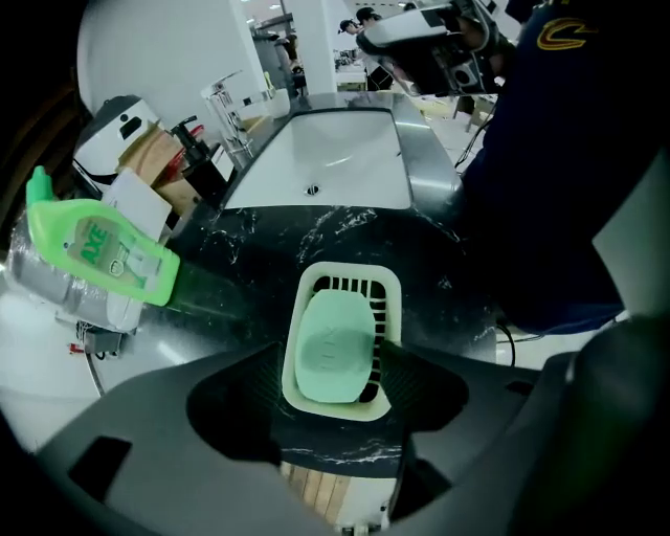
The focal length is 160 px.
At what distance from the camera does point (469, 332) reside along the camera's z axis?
11.7 cm

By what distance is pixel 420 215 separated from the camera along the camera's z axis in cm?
17.2

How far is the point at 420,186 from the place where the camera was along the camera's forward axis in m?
0.191

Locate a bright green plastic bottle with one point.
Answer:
[99, 249]

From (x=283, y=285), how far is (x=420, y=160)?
28.7cm

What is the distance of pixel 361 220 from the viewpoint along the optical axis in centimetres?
17.7

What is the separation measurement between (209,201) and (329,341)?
316mm

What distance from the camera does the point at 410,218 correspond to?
171 millimetres

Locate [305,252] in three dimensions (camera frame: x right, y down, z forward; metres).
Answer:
(-0.032, -0.016, 0.168)

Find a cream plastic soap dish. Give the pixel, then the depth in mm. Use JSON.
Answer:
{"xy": [348, 267], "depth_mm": 139}

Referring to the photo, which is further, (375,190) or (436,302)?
(375,190)

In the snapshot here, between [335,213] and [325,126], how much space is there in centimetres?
32.5

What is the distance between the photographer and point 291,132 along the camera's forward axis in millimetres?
333

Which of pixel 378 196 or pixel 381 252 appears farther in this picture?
pixel 378 196

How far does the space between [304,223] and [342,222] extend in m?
0.047

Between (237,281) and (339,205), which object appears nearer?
(237,281)

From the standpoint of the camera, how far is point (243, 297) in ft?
0.512

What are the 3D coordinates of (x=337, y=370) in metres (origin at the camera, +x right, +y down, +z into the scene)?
(0.002, 0.073, 0.100)

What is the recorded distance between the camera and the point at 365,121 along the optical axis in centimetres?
31.0
